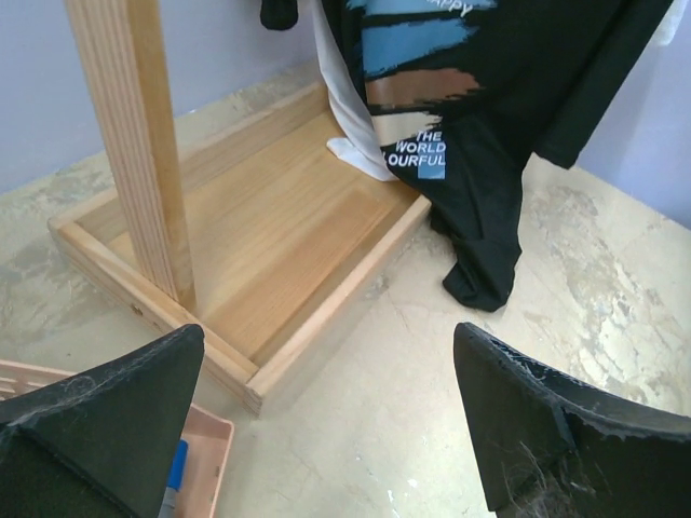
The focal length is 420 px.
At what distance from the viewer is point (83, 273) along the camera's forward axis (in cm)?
36.9

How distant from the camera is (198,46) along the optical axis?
1.702 feet

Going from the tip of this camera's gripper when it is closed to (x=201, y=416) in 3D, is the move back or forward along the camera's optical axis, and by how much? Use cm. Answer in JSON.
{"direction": "forward", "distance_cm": 13.4}

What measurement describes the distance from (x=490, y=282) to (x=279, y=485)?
0.291 meters

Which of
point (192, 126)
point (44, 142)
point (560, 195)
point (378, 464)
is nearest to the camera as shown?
point (378, 464)

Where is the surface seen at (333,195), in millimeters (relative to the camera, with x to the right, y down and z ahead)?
(-22, -82, 516)

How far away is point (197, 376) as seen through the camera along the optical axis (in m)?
0.141

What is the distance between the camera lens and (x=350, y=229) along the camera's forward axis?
1.603 ft

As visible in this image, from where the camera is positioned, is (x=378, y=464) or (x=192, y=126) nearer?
(x=378, y=464)

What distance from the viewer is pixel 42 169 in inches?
17.08

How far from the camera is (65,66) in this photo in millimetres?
400

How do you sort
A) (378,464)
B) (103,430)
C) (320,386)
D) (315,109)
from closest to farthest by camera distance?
1. (103,430)
2. (378,464)
3. (320,386)
4. (315,109)

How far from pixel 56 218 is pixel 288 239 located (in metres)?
0.210

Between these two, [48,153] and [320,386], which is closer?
[320,386]

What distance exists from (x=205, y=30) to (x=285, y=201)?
0.240 m

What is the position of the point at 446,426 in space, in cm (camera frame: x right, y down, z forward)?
(8.5, 14.7, 37.3)

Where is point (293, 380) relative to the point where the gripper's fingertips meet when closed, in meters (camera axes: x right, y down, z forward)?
(-0.042, 0.078, 0.217)

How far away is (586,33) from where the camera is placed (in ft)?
1.351

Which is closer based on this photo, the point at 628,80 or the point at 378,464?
the point at 378,464

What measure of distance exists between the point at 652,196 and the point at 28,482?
89.6 centimetres

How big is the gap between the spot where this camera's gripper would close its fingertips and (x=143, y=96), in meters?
0.147

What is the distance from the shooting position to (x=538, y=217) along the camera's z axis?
0.602 meters

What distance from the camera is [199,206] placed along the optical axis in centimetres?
45.4

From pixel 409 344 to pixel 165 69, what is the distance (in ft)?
1.036

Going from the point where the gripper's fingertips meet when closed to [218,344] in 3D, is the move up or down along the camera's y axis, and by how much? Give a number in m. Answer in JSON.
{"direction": "down", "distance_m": 0.037}

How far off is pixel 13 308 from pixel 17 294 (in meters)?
0.014

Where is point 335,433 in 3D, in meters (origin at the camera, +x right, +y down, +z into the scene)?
(-0.013, 0.141, 0.347)
